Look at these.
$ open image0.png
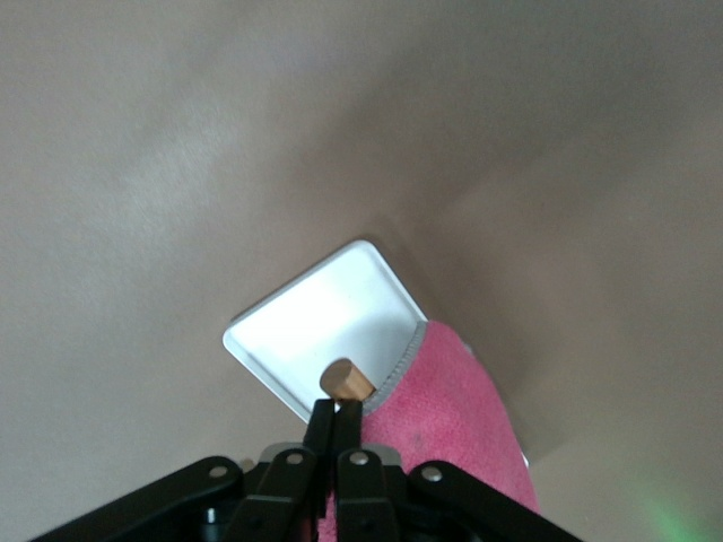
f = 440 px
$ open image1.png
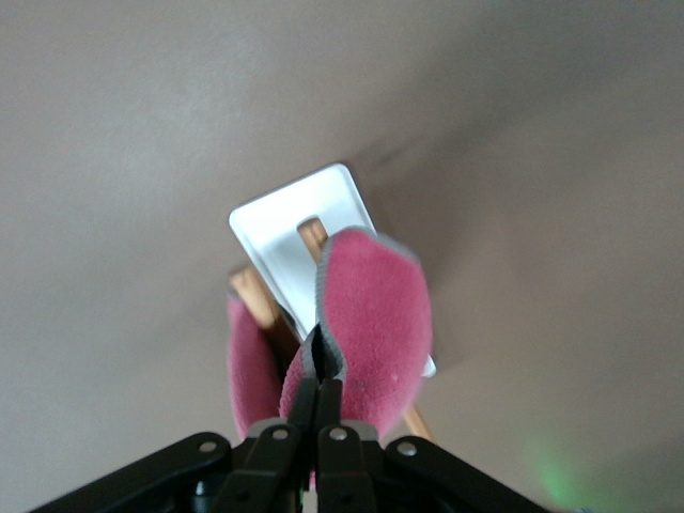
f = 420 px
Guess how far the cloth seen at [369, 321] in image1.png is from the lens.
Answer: 17.9 centimetres
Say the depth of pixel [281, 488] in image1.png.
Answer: 9.6 centimetres
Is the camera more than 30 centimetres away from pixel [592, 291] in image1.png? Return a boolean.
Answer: true
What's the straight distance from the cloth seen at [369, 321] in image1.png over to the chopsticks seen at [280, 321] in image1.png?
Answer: 7.6 centimetres
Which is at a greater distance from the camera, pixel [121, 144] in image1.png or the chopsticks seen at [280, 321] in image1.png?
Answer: pixel [121, 144] in image1.png
